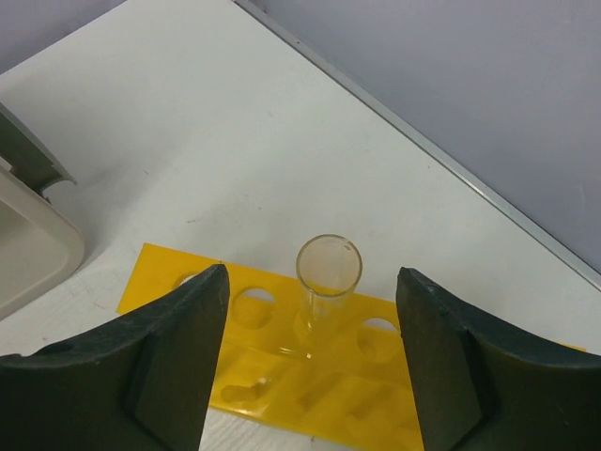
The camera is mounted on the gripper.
dist point [342, 183] to point [443, 167]? Measure in cm.
8.6
Quick sanity check: point [516, 359] more than 5 centimetres out from the camera? (Y/N)
Y.
Depth check: which is nearer the camera, point [298, 150] or point [29, 144]?
point [29, 144]
which is nearer, point [342, 183] or point [597, 53]
point [597, 53]
